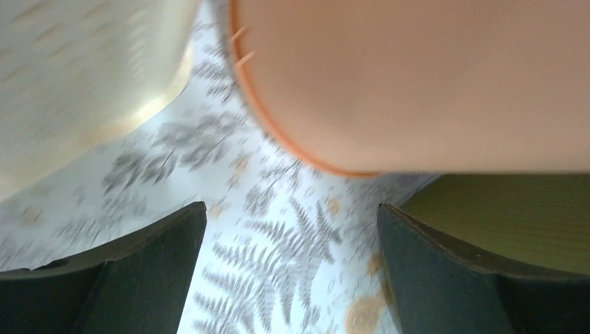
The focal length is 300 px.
[request] Estimate how far from the lens the surface at x=318, y=191 is. Answer in cm.
[reply] 26.6
[request] Between the surface at x=277, y=244 and the surface at x=246, y=52, which is further from where the shot was taken?
[reply] surface at x=277, y=244
[request] Tell me the distance from the camera to the surface at x=307, y=195. Answer in cm.
[reply] 26.1
[request] Is it the case that the surface at x=152, y=165 lies farther from the camera than the surface at x=311, y=164?
[reply] nope
[request] What's the distance to the surface at x=215, y=222 from the camera position, in cm?
[reply] 22.3
